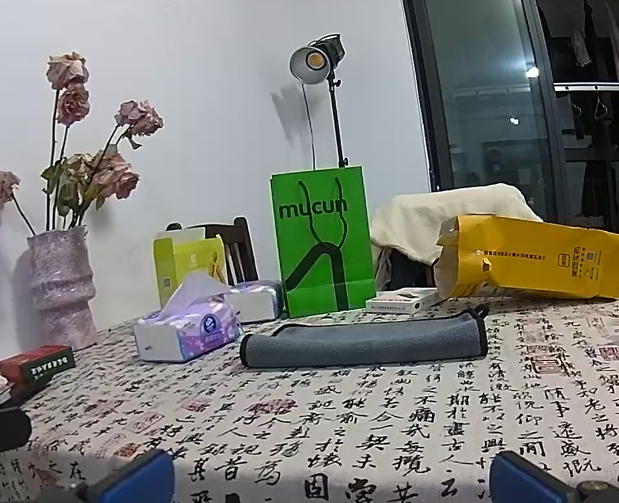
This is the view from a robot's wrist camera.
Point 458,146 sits 2.37 m from the camera.
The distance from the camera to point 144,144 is 1.33 m.
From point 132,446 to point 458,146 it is 2.29 m.
